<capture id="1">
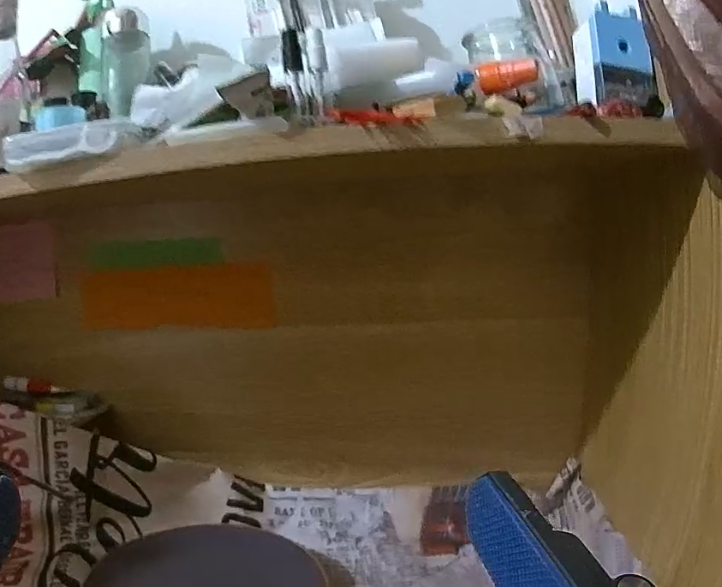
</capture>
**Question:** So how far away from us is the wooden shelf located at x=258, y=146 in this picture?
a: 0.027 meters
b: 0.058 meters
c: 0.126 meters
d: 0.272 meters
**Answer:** d

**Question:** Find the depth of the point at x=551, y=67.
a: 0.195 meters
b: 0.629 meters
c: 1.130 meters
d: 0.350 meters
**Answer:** d

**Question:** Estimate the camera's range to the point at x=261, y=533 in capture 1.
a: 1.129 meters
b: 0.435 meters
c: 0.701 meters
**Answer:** b

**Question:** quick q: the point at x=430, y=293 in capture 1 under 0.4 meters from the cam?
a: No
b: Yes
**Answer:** a

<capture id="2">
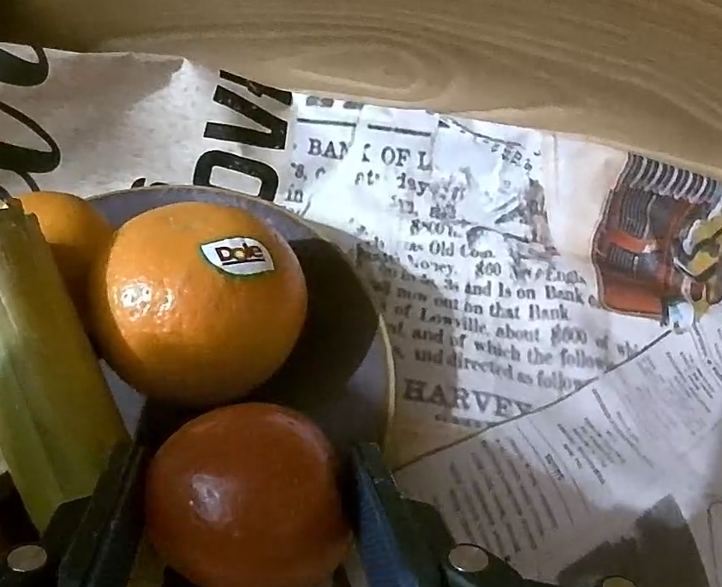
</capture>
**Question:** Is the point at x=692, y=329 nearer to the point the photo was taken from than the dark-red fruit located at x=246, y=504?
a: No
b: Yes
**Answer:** a

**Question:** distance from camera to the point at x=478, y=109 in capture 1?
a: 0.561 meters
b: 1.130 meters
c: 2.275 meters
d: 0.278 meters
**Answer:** d

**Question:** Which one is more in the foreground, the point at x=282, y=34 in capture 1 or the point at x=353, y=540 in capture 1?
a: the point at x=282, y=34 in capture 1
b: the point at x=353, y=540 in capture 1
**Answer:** a

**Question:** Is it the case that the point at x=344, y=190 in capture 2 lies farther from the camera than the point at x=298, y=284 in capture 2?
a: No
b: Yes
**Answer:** b

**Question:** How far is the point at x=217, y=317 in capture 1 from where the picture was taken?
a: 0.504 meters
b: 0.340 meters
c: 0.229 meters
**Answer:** a

